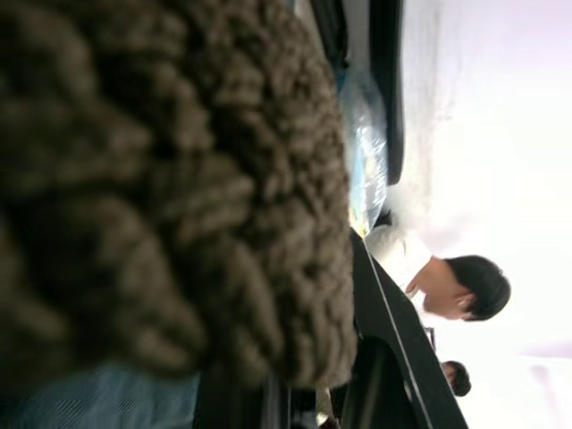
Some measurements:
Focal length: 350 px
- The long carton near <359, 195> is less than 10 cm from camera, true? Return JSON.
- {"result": null}
- Give the pixel coordinates of the weave. Return JSON.
- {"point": [178, 197]}
- What's the 3D distance the surface at <67, 400> to the surface at <384, 367>? (in centimetres) Return JSON.
- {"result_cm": 15.4}
- i need the depth for the surface at <15, 173>
(in centimetres) Return JSON.
- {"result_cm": 4.3}
